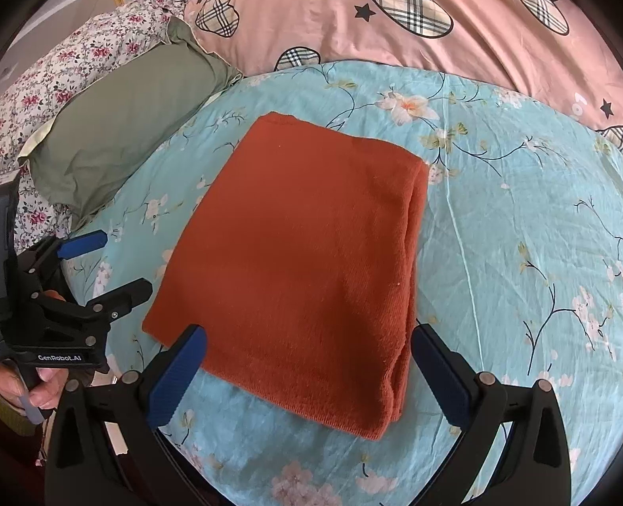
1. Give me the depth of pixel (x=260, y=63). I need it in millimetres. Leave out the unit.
509
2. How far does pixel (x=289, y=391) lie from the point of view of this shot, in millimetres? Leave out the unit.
145
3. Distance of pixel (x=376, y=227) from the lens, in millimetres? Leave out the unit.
195
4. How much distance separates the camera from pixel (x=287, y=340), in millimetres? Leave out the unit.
166
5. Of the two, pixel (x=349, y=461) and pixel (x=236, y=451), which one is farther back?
pixel (x=236, y=451)
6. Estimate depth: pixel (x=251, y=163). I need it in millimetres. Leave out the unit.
264
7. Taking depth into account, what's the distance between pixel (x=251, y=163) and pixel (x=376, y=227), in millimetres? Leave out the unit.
163
